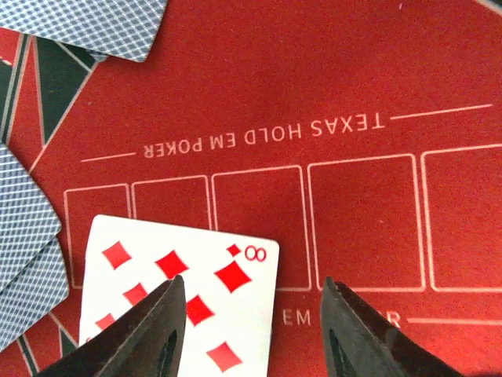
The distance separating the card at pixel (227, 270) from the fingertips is two centimetres.
